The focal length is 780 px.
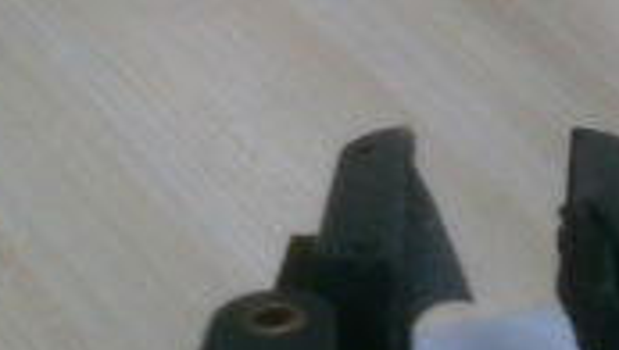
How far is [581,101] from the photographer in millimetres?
173

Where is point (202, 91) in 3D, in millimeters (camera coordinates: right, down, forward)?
(-23, -19, 178)

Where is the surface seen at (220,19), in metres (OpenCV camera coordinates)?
(-0.021, -0.037, 0.187)

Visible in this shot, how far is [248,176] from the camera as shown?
168 mm

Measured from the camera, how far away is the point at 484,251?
158 mm

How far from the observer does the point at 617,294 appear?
0.079 metres

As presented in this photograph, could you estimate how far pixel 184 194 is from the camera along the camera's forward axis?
166mm

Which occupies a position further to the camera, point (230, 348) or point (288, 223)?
point (288, 223)

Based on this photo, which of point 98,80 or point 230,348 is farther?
point 98,80

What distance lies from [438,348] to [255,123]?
70 millimetres

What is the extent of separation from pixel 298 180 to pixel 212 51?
39 millimetres

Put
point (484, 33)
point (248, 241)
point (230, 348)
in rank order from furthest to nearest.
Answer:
point (484, 33)
point (248, 241)
point (230, 348)

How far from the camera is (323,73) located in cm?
17.9

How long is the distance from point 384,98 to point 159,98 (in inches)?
1.96

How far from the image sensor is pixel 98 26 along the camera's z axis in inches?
7.38

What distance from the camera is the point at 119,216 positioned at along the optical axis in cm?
16.5

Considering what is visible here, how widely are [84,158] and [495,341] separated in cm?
9.7

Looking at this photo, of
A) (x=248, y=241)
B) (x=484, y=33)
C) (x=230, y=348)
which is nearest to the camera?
(x=230, y=348)

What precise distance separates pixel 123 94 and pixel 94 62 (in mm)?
11

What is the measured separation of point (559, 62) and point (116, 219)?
10.5cm

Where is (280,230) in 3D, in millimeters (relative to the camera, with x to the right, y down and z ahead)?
(-5, 11, 162)

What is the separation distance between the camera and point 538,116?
172 mm
